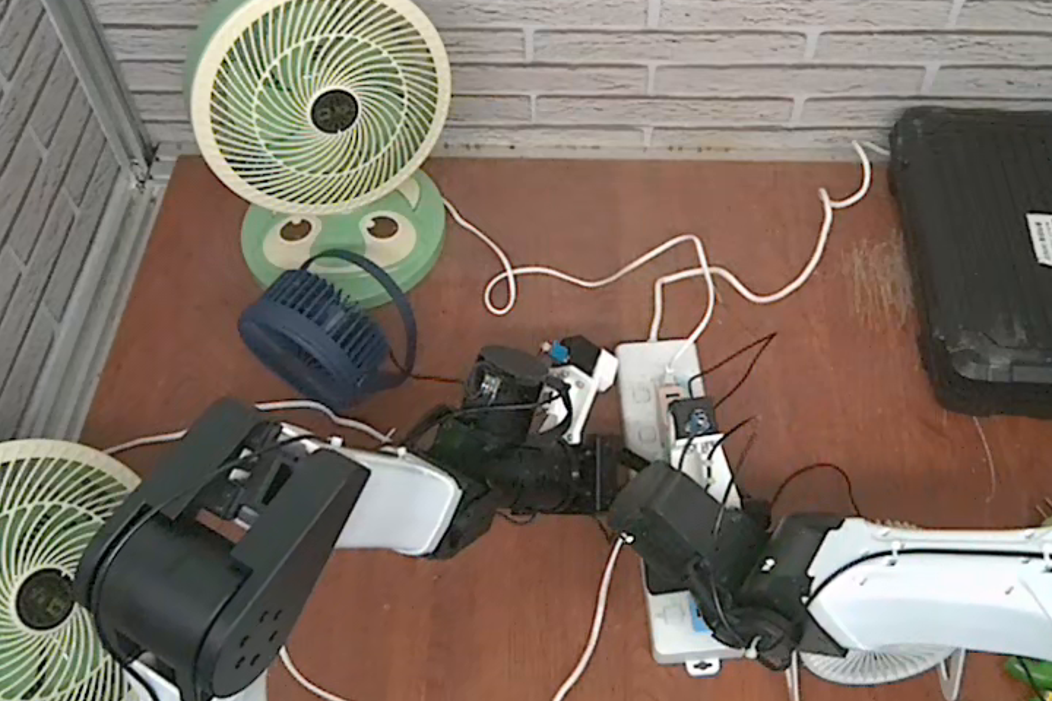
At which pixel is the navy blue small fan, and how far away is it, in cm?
(313, 341), 92.3 cm
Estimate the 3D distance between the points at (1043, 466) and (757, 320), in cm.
30.0
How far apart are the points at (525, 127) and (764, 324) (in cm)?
37.2
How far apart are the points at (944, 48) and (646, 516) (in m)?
0.71
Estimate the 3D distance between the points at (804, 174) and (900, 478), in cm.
38.9
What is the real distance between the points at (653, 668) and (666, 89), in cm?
62.0
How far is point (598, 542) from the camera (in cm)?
93.2
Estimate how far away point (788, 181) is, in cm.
121.7
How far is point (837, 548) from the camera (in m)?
0.64
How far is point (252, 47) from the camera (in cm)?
88.2
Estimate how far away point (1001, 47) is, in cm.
115.6
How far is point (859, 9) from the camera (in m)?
1.11
